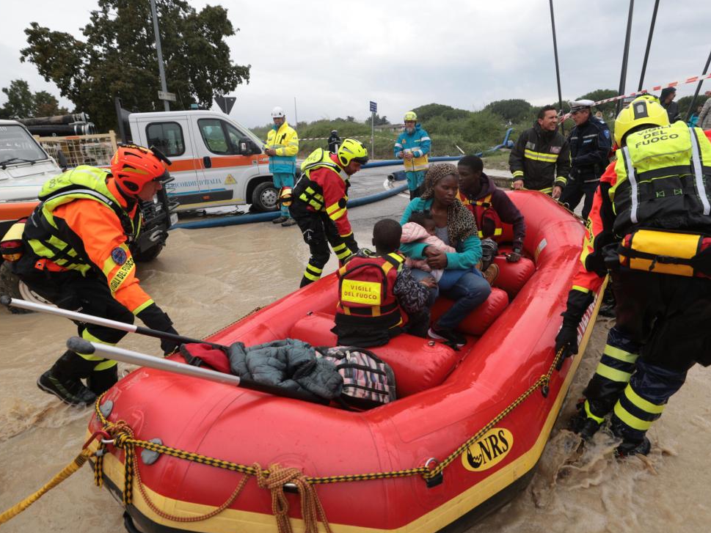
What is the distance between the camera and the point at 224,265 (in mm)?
5890

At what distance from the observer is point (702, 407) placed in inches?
102

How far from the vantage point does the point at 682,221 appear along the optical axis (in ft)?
5.56

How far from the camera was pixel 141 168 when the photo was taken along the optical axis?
2537 mm

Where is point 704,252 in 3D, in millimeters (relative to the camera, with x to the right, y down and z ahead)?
(1348, -54, 1651)

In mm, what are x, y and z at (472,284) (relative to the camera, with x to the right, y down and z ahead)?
(740, 115, 2754)

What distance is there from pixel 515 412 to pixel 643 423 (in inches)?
28.2

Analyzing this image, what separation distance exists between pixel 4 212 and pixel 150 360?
12.8 feet

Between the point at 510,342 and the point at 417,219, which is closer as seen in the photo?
the point at 510,342

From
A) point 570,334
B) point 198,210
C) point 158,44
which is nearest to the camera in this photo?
point 570,334

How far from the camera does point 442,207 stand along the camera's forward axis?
9.96 ft

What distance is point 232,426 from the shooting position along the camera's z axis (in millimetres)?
1636

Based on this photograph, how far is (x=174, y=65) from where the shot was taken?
57.8ft

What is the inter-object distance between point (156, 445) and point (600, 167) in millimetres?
4822

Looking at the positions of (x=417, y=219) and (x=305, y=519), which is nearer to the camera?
(x=305, y=519)

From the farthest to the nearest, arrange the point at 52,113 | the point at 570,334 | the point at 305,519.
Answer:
1. the point at 52,113
2. the point at 570,334
3. the point at 305,519

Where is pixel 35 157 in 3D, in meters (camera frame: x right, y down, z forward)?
(-3.84, -1.31, 5.39)

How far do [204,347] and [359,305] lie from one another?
0.74 meters

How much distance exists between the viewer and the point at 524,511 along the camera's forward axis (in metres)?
2.07

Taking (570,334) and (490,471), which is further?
(570,334)

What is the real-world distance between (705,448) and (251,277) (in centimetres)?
447

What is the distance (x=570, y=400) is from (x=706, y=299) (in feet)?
3.98

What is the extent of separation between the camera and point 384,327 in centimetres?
225
